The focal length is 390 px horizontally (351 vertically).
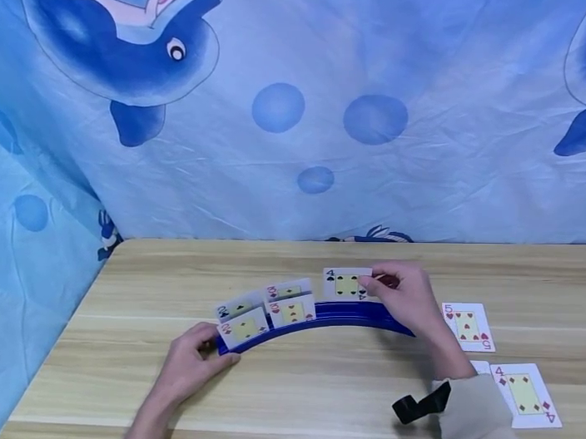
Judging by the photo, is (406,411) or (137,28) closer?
(406,411)

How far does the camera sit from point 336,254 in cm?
70.7

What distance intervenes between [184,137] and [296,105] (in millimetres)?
173

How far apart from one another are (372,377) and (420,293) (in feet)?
0.531

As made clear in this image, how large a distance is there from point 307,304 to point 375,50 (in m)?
0.369

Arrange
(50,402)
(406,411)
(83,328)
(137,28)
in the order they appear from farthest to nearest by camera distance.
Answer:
1. (83,328)
2. (50,402)
3. (137,28)
4. (406,411)

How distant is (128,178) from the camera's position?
2.151 ft

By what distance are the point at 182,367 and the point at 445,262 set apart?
0.440 meters

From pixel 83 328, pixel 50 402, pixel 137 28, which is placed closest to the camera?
pixel 137 28

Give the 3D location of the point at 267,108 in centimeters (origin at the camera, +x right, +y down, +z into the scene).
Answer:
(-3.3, -16.7, 53.9)

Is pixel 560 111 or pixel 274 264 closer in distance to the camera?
pixel 560 111

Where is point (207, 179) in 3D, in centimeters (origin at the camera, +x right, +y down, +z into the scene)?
(-13.6, -7.1, 64.0)

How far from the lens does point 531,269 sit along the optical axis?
0.602m

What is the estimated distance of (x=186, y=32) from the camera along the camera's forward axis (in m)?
0.476

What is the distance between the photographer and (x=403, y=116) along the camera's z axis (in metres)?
0.522

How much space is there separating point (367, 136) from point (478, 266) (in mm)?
305

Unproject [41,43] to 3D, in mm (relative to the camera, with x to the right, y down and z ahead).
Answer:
(-301, -235, 505)

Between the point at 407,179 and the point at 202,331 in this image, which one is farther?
the point at 407,179

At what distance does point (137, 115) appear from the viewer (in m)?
0.563

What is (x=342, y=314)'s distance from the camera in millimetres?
558

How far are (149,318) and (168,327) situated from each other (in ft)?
0.131

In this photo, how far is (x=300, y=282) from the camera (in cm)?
52.3

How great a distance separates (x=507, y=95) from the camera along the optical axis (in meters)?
0.480
